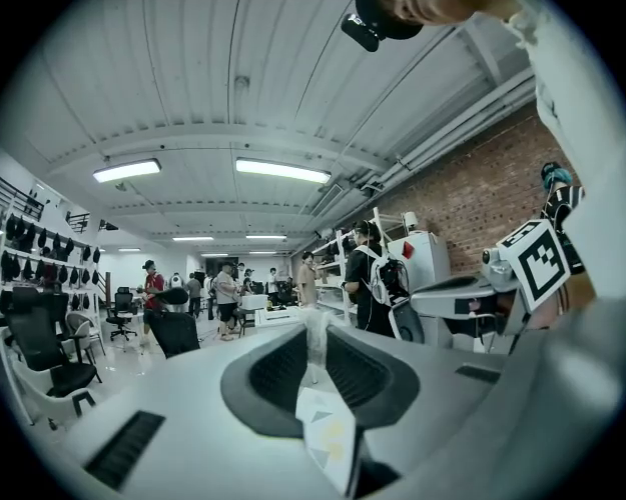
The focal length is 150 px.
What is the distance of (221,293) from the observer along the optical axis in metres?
2.717

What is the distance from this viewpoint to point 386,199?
2411 millimetres

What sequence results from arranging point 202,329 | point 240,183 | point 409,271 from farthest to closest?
1. point 202,329
2. point 240,183
3. point 409,271

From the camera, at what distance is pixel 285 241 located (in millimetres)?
4686

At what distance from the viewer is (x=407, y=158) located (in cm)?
154.1

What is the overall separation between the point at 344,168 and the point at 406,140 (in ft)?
3.395

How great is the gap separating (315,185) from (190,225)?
12.175ft

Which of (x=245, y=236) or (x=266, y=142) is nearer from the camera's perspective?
(x=266, y=142)

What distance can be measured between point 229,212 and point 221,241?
1.803 metres

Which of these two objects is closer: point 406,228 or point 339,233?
point 406,228

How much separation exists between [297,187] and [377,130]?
167.2 cm

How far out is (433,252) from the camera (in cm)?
123.8

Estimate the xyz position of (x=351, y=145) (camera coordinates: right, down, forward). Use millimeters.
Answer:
(525, -1447, 1806)

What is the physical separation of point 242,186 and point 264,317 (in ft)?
7.489

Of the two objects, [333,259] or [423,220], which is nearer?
[423,220]

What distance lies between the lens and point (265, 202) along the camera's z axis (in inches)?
124.92

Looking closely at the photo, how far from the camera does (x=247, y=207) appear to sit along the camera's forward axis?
309.6 centimetres

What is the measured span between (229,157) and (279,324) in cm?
225.3

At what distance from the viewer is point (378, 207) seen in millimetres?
2595

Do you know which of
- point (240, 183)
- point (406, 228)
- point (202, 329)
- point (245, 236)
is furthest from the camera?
point (245, 236)

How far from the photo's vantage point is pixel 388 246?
1.701 m

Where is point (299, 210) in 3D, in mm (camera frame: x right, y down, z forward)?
(-309, -944, 3506)

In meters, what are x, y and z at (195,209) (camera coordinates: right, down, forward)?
(-2.488, -0.869, 2.673)
